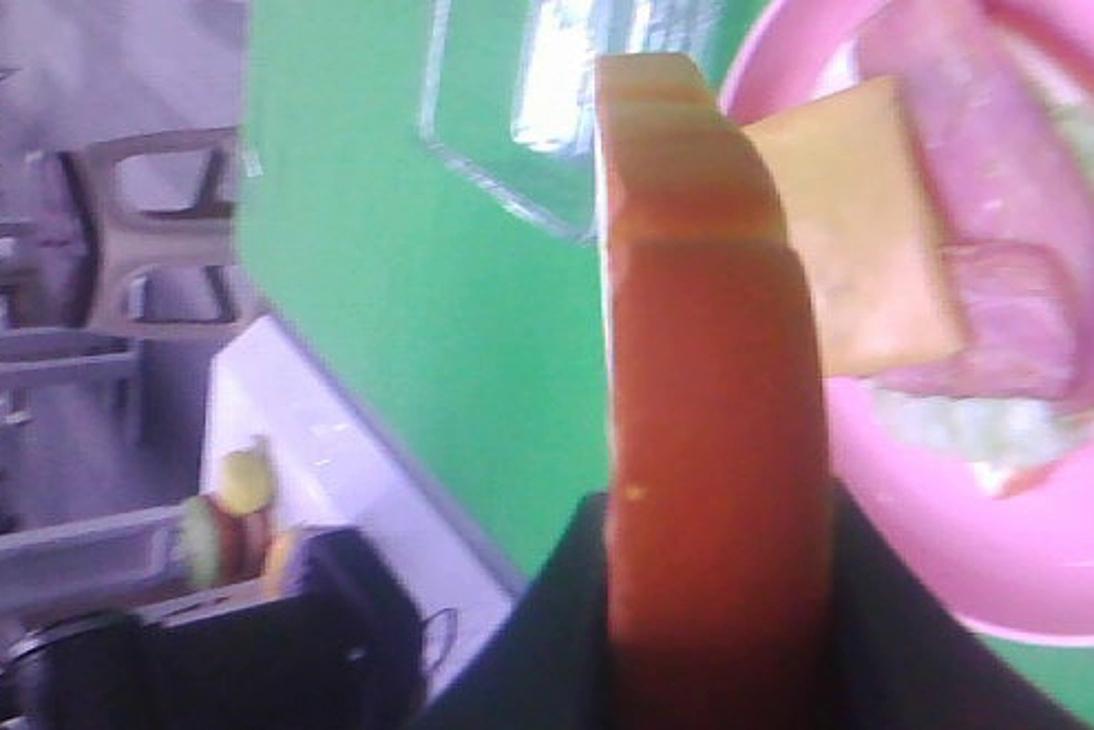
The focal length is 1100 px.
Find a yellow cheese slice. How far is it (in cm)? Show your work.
Location: (865, 228)
Edges: (818, 101), (905, 364)
Size in the image = √((905 − 818)² + (364 − 101)²) = 277 px
Real size ≈ 8.1 cm
Depth = focal length × real size ÷ size in the image = 1100 × 8.1 ÷ 277 = 32.2 cm
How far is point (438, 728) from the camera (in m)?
0.075
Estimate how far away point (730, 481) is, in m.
0.084
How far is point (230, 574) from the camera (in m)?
1.353
